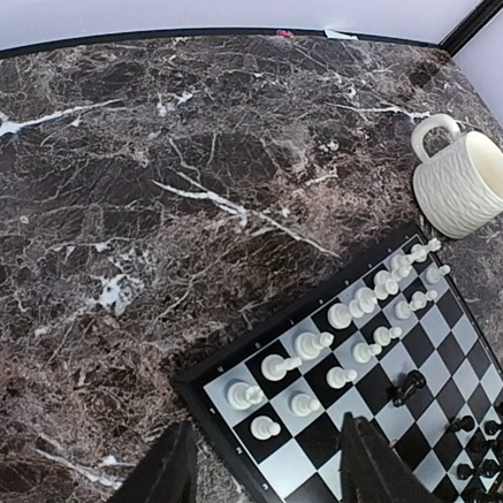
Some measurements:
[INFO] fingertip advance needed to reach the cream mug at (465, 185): 28.7cm
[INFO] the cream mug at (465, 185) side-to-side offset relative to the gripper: 20.4cm right
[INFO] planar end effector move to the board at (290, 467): 1.8cm right, 15.5cm down
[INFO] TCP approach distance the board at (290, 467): 8.5cm
